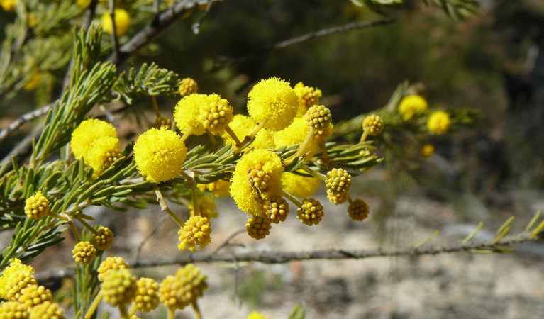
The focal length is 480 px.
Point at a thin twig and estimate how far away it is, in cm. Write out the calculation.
Location: (304, 39)
Endpoints: (215, 69), (395, 19)
Apparent size = √((395 − 215)² + (69 − 19)²) = 187 px
Actual size ≈ 5.5 cm
Depth = focal length × actual size ÷ apparent size = 480 × 5.5 ÷ 187 = 14.1 cm
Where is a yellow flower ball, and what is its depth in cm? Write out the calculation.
Location: (256, 179)
Endpoints: (242, 210), (269, 151)
Apparent size = √((269 − 242)² + (210 − 151)²) = 65 px
Actual size ≈ 1.0 cm
Depth = focal length × actual size ÷ apparent size = 480 × 1.0 ÷ 65 = 7.4 cm
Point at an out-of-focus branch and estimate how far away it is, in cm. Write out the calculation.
Location: (315, 252)
Endpoints: (39, 273), (542, 238)
Apparent size = √((542 − 39)² + (273 − 238)²) = 504 px
Actual size ≈ 12.9 cm
Depth = focal length × actual size ÷ apparent size = 480 × 12.9 ÷ 504 = 12.3 cm
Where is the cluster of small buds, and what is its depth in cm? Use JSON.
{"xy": [182, 288], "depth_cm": 6.6}
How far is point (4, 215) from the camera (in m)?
0.092
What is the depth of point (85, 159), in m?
0.087
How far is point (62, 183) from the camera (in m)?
0.091
